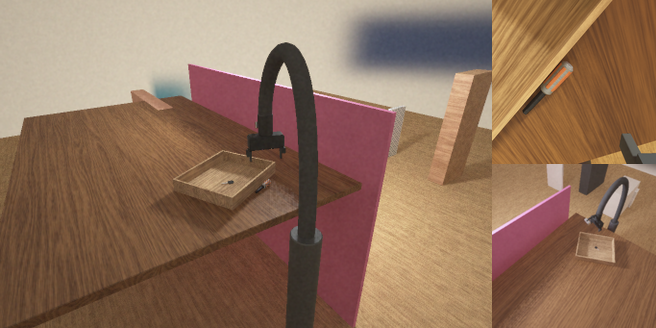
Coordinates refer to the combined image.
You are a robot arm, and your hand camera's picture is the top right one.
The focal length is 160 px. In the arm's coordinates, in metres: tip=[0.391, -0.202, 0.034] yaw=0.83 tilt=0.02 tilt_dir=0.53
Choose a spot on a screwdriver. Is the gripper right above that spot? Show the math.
Screwdriver: pixel (551, 84)
Spot straight below the gripper: (554, 85)
Gap right in the image ≈ -0.005 m
Gap up in the image ≈ 0.001 m
Image right, in the arm's axes = (cos(yaw), sin(yaw)) = (cos(0.83), sin(0.83)) = (0.675, 0.738)
Image up, in the arm's axes = (-sin(yaw), cos(yaw)) = (-0.738, 0.675)
Move = gap right · image right + gap up · image up = -0.005 · (0.675, 0.738) + 0.001 · (-0.738, 0.675) = (-0.004, -0.003) m
New position = tip + move = (0.391, -0.202) + (-0.004, -0.003) = (0.387, -0.205) m
Distance to move = √((-0.004)² + (-0.003)²) = 0.005 m
Lined up (within 0.02 m)? 0.005 < 0.02, so yes
